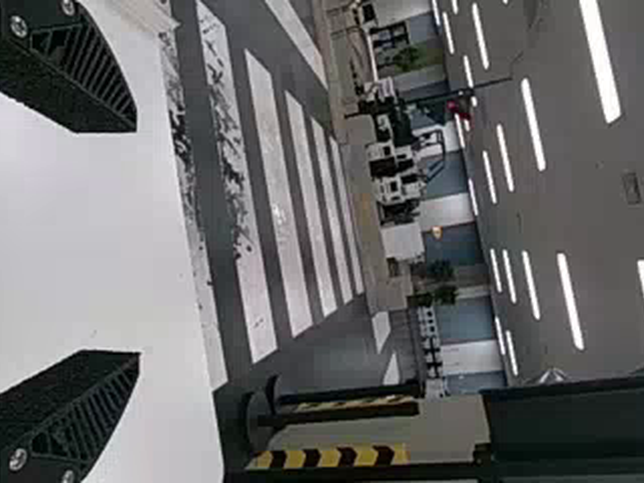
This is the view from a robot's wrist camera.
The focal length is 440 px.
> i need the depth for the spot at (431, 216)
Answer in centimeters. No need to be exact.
That's 1476 centimeters.
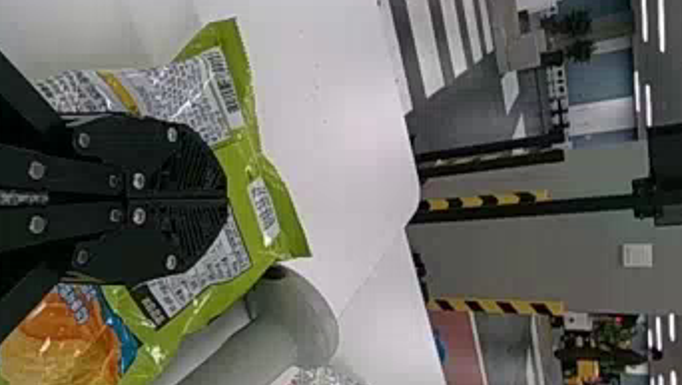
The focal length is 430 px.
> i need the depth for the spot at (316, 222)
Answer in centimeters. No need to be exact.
That's 41 centimeters.
